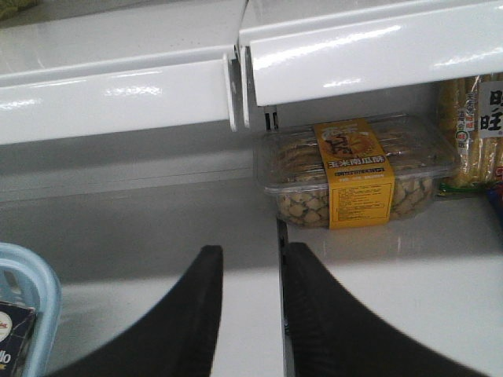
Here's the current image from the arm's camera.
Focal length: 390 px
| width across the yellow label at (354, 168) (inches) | 2.9 |
